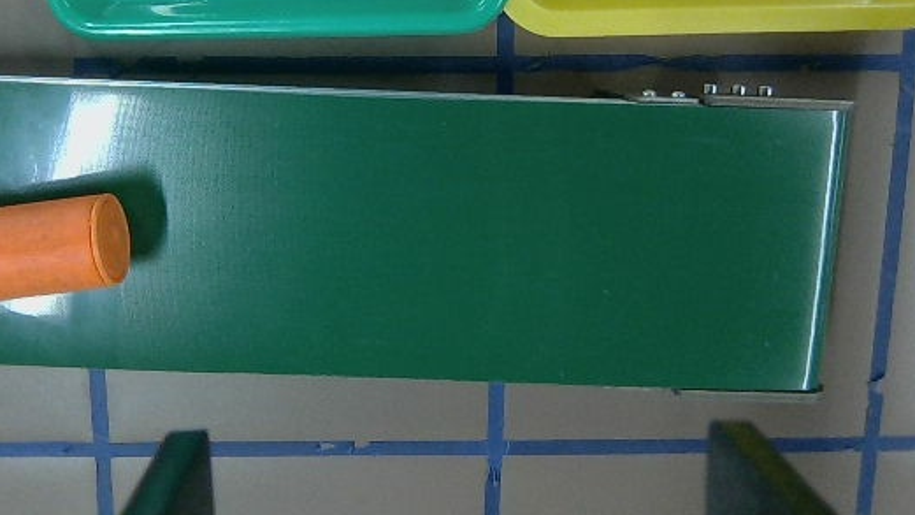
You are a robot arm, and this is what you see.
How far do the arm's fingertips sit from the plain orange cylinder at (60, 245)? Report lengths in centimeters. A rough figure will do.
Roughly 28 cm.

